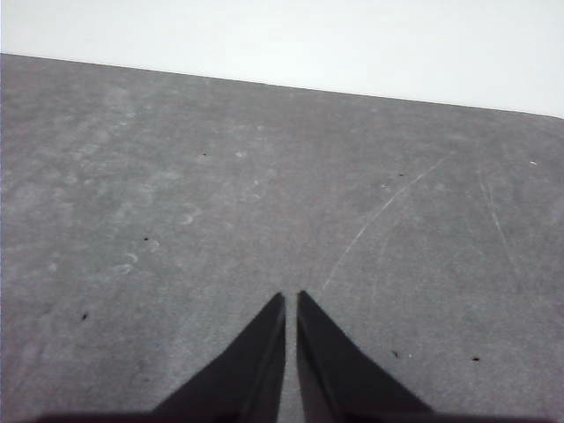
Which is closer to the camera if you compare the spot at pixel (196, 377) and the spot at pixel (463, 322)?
the spot at pixel (196, 377)
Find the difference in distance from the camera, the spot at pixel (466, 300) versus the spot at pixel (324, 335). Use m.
~0.209 metres
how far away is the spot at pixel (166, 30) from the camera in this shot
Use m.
~0.642 metres
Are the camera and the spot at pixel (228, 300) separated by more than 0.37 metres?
no
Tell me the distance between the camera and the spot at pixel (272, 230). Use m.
~0.347 metres
